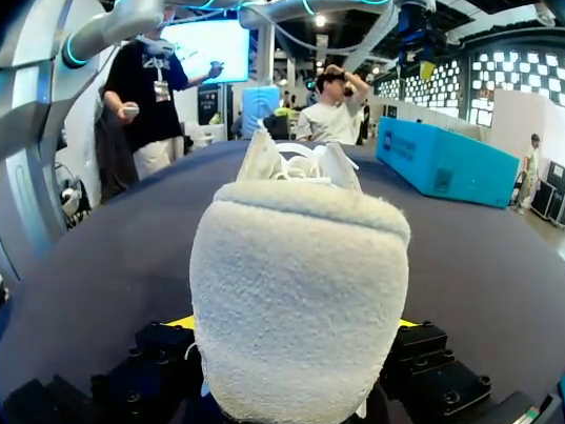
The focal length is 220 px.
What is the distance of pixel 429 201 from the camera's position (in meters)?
0.350

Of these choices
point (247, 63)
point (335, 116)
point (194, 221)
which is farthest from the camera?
point (247, 63)

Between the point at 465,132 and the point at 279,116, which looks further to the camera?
the point at 465,132

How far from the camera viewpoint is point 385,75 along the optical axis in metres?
5.762

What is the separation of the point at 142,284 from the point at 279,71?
7.169 meters

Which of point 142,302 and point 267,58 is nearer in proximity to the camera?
point 142,302

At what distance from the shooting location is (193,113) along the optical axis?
13.870 ft

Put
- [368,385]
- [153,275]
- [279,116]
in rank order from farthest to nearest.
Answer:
[279,116] → [153,275] → [368,385]

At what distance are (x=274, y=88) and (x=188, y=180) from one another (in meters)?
2.762

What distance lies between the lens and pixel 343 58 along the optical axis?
597.1 centimetres

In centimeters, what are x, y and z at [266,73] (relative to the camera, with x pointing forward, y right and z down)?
(490.1, -43.9, -359.2)

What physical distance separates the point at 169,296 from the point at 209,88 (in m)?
4.992

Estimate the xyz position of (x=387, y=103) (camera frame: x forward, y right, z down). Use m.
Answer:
(5.669, 3.148, -3.402)

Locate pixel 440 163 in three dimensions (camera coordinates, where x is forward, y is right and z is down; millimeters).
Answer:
(340, 299, -100)

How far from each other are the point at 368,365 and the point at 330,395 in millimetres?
14

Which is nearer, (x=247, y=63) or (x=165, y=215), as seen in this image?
(x=165, y=215)

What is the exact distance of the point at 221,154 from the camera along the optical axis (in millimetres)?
673

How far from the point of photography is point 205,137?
4.050 m

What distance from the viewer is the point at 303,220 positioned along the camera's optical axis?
0.054m

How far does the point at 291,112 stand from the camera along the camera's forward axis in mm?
2566

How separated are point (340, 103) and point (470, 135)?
5.587 metres

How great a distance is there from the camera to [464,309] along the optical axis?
13.2 cm

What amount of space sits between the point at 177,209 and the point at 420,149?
18.50 inches
